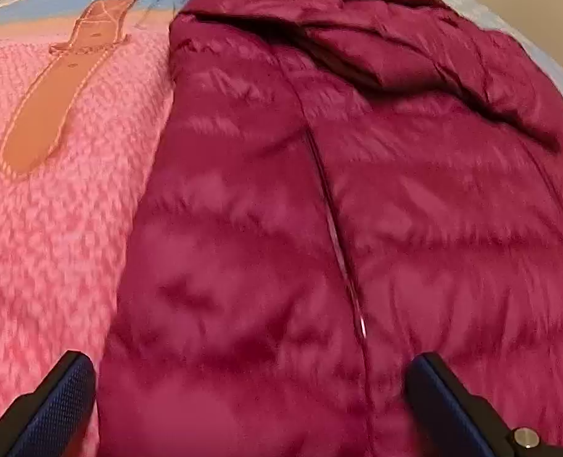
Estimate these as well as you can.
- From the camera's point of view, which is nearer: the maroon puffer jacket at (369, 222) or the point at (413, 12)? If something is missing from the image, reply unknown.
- the maroon puffer jacket at (369, 222)
